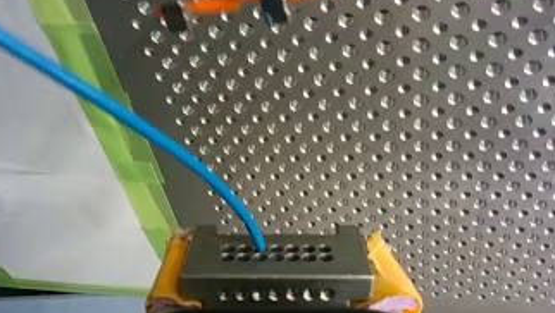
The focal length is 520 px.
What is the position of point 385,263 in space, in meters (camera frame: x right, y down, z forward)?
(0.025, 0.025, 0.119)

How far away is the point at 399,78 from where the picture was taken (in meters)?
0.322

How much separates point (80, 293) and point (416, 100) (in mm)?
510

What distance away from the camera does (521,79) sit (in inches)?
12.12

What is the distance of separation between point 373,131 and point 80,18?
205 millimetres

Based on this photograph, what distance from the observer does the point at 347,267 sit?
11.2 cm

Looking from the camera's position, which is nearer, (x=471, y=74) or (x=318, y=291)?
(x=318, y=291)

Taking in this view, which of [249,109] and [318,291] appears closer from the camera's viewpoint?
[318,291]

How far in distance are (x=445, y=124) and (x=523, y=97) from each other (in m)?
0.047

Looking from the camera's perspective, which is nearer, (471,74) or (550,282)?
(471,74)

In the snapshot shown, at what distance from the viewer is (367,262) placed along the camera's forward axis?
115mm

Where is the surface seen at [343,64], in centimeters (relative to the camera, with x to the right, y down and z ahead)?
(4.1, -5.6, 32.2)

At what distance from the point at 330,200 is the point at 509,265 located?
0.161 metres

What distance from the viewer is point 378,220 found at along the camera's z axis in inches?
16.66

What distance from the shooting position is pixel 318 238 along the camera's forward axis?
0.406 ft

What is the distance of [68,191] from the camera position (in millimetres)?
485

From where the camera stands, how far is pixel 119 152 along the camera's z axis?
1.386ft
